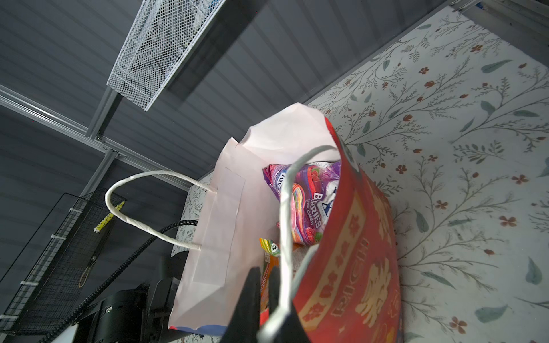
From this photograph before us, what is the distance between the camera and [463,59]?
354 mm

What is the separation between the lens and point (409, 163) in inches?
13.56

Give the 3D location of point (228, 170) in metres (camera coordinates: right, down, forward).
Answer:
(-0.050, 0.002, 0.256)

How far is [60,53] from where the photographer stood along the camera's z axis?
54.6 cm

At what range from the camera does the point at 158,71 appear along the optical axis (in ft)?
1.556

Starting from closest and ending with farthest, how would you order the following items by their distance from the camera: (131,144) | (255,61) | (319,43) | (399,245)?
(399,245) → (319,43) → (255,61) → (131,144)

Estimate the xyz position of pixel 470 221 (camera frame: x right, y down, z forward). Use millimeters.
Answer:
(277, 68, 260)

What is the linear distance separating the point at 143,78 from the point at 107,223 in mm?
499

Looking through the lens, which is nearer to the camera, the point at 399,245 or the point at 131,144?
the point at 399,245

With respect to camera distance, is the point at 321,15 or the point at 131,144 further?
the point at 131,144

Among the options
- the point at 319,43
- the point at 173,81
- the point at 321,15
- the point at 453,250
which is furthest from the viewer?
the point at 173,81

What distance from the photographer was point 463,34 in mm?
373

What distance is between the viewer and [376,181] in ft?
1.218

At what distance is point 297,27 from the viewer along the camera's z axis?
49.9 cm

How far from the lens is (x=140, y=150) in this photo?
86.6 cm

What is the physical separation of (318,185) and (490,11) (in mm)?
480

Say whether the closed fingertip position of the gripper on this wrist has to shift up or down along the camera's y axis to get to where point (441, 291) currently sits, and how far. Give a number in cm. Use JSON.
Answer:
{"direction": "down", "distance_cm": 10.0}

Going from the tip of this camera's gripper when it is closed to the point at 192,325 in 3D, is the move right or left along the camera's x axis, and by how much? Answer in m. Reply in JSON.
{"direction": "left", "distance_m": 0.070}

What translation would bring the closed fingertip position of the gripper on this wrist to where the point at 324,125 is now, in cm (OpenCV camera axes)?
(5.7, -9.0, 9.4)

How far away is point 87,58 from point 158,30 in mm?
308

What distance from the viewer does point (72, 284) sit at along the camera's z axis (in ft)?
1.994

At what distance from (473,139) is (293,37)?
0.439m

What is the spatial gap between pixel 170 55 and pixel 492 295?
659 mm

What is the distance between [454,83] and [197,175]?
97.3 cm

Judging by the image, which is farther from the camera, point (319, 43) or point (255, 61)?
point (255, 61)

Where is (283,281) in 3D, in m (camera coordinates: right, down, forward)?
(0.007, 0.045, 0.082)

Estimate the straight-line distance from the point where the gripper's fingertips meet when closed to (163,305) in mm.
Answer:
236
